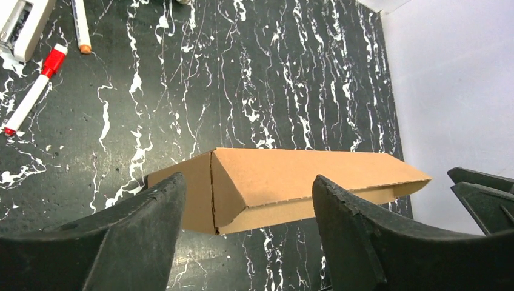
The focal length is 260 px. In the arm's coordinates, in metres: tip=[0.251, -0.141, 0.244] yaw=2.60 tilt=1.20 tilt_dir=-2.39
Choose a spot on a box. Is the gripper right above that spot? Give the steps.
Box: pixel (248, 183)
Going straight down, the gripper lands at: (197, 187)
Offset right in the image ≈ 0.017 m
Offset up in the image ≈ 0.000 m
Image right, in the arm's axes = (cos(yaw), sin(yaw)) = (cos(2.60), sin(2.60)) = (-0.857, 0.516)
Image up, in the arm's axes = (-sin(yaw), cos(yaw)) = (-0.516, -0.857)
Move = offset right × image right + offset up × image up = 0.017 × (-0.857, 0.516) + 0.000 × (-0.516, -0.857) = (-0.015, 0.009) m
Goal = tip + move = (0.251, -0.141) + (-0.015, 0.009) = (0.236, -0.132) m
Distance to move = √((-0.015)² + 0.009²) = 0.017 m
Lined up (within 0.02 m)? 0.017 < 0.02, so yes
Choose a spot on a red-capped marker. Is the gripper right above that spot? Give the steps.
Red-capped marker: pixel (56, 57)
Going straight down, the gripper lands at: (197, 187)
Offset right in the image ≈ -0.111 m
Offset up in the image ≈ 0.147 m
Image right, in the arm's axes = (cos(yaw), sin(yaw)) = (cos(2.60), sin(2.60)) = (-0.857, 0.516)
Image up, in the arm's axes = (-sin(yaw), cos(yaw)) = (-0.516, -0.857)
Move = offset right × image right + offset up × image up = -0.111 × (-0.857, 0.516) + 0.147 × (-0.516, -0.857) = (0.019, -0.183) m
Goal = tip + move = (0.251, -0.141) + (0.019, -0.183) = (0.270, -0.324) m
Distance to move = √(0.019² + (-0.183)²) = 0.184 m
Lined up (within 0.02 m)? 0.184 ≥ 0.02, so no
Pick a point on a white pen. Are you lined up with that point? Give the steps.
White pen: pixel (82, 37)
Going straight down, the gripper lands at: (197, 187)
Offset right in the image ≈ -0.091 m
Offset up in the image ≈ 0.182 m
Image right, in the arm's axes = (cos(yaw), sin(yaw)) = (cos(2.60), sin(2.60)) = (-0.857, 0.516)
Image up, in the arm's axes = (-sin(yaw), cos(yaw)) = (-0.516, -0.857)
Move = offset right × image right + offset up × image up = -0.091 × (-0.857, 0.516) + 0.182 × (-0.516, -0.857) = (-0.016, -0.203) m
Goal = tip + move = (0.251, -0.141) + (-0.016, -0.203) = (0.235, -0.344) m
Distance to move = √((-0.016)² + (-0.203)²) = 0.204 m
Lined up (within 0.02 m)? 0.204 ≥ 0.02, so no
